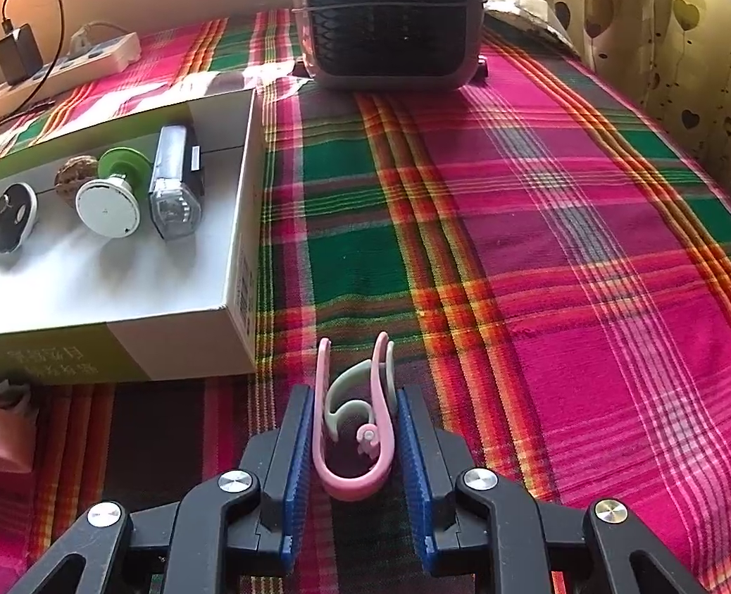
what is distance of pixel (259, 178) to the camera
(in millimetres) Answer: 187 mm
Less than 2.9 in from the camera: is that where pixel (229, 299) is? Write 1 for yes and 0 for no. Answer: 0
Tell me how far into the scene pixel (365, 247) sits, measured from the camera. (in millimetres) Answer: 173 mm
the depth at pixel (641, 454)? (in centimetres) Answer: 11.4 cm
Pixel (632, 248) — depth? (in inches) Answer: 6.7 in
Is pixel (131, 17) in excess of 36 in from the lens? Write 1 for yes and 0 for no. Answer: 0
